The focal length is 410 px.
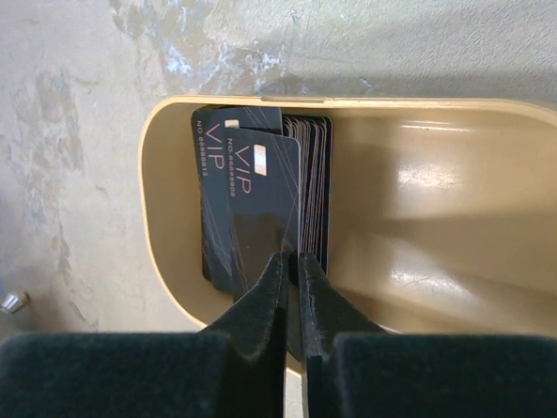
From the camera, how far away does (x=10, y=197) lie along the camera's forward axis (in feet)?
1.614

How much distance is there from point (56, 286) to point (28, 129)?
0.561 ft

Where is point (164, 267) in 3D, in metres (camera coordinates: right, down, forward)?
(-0.055, 0.028, 0.201)

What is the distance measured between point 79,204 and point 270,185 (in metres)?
0.267

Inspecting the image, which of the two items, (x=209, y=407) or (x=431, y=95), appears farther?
(x=431, y=95)

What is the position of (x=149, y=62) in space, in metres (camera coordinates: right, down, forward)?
(-0.075, -0.086, 0.244)

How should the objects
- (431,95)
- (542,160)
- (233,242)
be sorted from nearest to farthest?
(542,160) < (431,95) < (233,242)

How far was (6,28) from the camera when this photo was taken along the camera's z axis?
38.1 cm

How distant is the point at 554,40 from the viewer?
0.111 meters

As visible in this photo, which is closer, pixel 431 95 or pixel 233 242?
pixel 431 95

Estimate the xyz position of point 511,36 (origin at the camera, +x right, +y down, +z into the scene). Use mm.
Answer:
(69, -52, 118)

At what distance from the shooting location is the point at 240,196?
0.169 m

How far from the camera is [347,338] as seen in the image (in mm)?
34

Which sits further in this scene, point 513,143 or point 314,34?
point 314,34

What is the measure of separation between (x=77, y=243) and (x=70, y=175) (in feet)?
0.223

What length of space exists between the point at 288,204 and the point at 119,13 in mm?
186

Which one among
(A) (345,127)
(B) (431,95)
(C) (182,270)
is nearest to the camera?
(B) (431,95)

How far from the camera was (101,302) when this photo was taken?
1.248ft

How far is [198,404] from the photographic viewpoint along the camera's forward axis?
0.031m

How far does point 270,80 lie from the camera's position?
0.185 metres

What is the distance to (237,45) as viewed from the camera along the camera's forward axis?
0.194m

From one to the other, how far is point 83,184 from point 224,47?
8.22 inches

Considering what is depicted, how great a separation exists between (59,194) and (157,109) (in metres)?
0.265
